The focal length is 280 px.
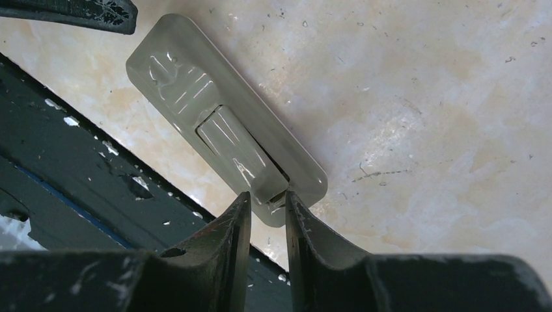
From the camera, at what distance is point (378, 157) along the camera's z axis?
0.545ft

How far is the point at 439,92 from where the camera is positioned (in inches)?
5.89

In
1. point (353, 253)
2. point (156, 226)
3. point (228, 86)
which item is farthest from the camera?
point (156, 226)

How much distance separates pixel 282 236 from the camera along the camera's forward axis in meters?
0.19

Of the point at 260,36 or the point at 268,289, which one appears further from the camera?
the point at 268,289

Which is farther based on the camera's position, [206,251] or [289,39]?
[289,39]

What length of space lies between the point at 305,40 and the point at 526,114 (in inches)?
4.84

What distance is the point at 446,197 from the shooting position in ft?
0.55

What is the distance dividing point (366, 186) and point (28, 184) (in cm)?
24.4

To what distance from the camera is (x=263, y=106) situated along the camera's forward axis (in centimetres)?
15.4

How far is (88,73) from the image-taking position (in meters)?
0.18

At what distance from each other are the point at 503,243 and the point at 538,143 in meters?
0.06

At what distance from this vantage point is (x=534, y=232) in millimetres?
165

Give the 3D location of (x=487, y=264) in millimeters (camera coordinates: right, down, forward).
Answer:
(25, 13, 33)

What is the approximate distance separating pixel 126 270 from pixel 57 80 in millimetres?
209

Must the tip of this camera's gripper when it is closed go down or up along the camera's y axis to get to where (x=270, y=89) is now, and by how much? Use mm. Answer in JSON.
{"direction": "up", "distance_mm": 60}

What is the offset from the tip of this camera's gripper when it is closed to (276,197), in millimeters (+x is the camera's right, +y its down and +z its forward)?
(4, 1, 6)

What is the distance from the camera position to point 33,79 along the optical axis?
188mm

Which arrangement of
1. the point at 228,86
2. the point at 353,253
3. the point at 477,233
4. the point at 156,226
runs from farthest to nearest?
1. the point at 156,226
2. the point at 477,233
3. the point at 228,86
4. the point at 353,253

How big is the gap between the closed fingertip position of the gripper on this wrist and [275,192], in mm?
6

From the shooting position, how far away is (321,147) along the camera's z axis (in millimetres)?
170

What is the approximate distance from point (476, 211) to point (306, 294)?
0.14 m

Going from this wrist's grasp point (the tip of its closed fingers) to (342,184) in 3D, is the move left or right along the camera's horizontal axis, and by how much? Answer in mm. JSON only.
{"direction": "right", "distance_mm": 45}

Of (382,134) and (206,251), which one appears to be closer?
(206,251)

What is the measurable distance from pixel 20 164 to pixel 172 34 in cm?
16.5

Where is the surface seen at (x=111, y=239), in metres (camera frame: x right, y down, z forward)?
(-0.125, 0.062, 0.211)

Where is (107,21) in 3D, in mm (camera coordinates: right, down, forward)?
(-70, -57, 116)
